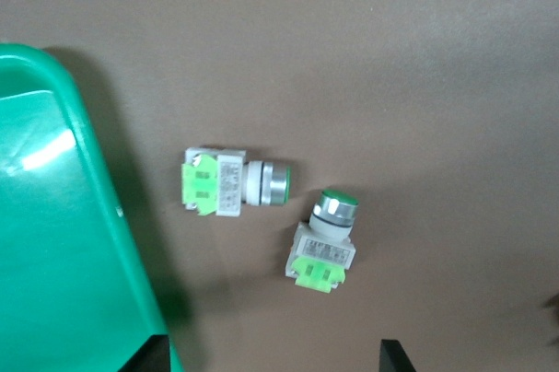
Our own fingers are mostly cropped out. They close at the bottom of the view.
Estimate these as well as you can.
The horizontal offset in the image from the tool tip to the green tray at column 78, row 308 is fifteen centimetres left.
